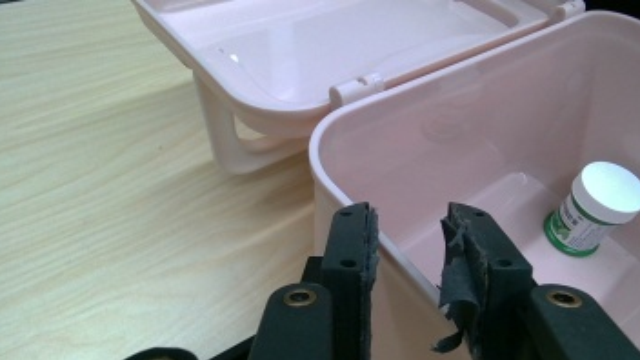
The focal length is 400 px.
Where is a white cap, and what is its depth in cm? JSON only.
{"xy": [608, 190], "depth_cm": 23.7}
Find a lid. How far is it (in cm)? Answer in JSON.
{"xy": [280, 50], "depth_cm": 22.8}
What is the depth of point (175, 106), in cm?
30.8
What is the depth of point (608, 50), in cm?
23.1
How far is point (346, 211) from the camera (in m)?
0.094
